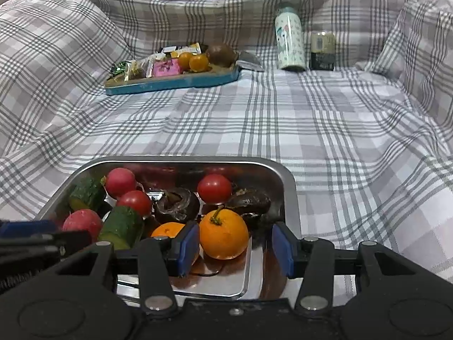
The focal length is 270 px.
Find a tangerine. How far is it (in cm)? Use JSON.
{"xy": [224, 232], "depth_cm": 20.3}
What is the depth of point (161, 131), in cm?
36.4
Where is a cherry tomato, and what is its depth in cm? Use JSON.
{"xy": [135, 199], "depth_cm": 24.2}
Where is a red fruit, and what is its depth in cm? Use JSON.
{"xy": [214, 189], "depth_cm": 25.7}
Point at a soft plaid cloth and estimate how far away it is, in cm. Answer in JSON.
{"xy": [397, 149], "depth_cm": 24.6}
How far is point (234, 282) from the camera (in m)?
0.198
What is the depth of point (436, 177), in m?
0.154
